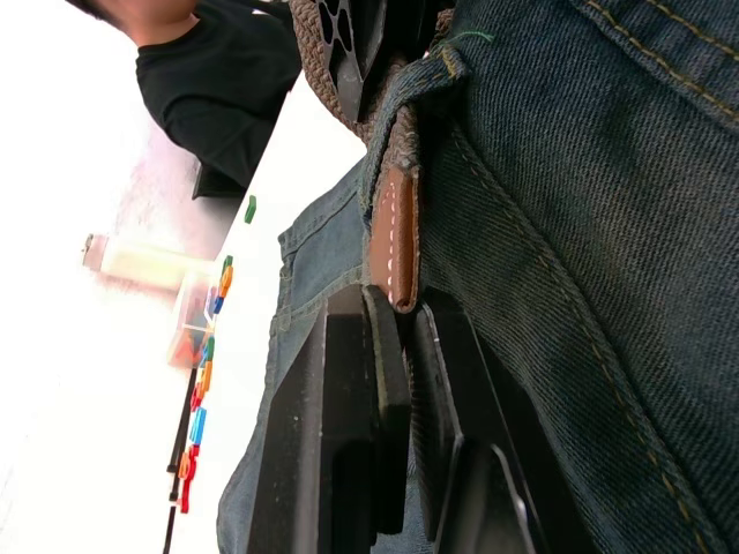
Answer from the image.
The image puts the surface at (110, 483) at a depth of 593 millimeters.
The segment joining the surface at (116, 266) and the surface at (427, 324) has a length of 795 millimeters.
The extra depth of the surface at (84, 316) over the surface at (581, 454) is 622 millimeters.
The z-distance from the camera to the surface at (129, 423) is 649 millimeters.
